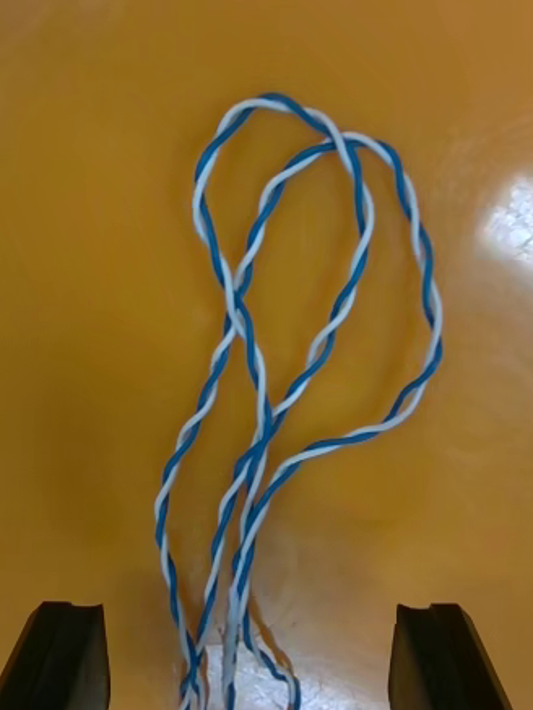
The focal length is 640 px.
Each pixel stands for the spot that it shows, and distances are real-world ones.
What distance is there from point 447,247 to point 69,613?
8.0 centimetres

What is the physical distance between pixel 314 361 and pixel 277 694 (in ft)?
0.23

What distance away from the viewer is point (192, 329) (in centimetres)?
10.4

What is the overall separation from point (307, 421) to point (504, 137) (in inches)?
2.15

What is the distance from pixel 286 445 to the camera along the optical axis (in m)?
0.11

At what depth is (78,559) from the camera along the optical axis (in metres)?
0.12

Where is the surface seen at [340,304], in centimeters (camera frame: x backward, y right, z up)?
(-10.0, 1.1, 0.8)

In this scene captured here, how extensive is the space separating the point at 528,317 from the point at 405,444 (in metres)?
0.03

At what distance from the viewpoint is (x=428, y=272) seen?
0.324 ft

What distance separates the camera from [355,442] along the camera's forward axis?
10.9 cm

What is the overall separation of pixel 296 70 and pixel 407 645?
0.279 feet

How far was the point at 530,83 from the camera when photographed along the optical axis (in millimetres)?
94

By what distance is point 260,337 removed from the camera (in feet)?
0.34

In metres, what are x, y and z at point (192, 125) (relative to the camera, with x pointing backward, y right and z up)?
(-0.094, -0.011, 0.034)

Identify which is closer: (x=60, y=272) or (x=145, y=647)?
(x=60, y=272)

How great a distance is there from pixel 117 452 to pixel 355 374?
0.04 meters

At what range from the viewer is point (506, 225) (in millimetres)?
100

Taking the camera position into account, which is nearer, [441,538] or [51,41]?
[51,41]

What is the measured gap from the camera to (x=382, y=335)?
10.5 cm

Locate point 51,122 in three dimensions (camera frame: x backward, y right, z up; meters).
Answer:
(-0.093, -0.032, 0.035)
